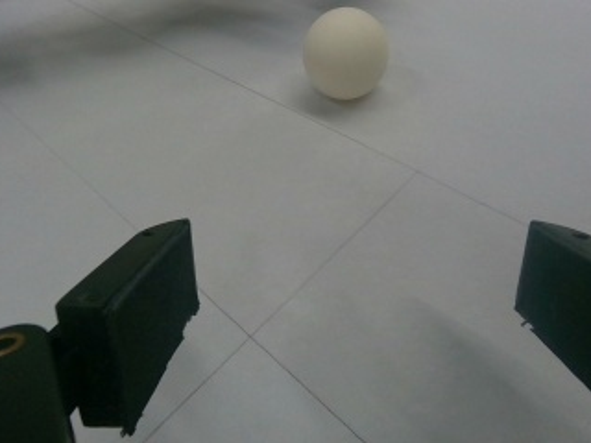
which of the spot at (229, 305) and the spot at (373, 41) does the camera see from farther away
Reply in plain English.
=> The spot at (373, 41) is further.
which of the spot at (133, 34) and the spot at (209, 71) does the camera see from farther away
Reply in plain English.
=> The spot at (133, 34) is further.
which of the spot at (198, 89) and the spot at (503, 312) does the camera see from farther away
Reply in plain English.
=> The spot at (198, 89) is further.
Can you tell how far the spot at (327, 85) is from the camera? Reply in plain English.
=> Somewhere near 18.2 centimeters.
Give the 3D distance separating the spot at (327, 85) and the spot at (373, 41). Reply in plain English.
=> About 2.7 centimeters, straight-line.
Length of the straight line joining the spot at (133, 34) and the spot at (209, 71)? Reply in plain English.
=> It's about 8.3 centimeters.
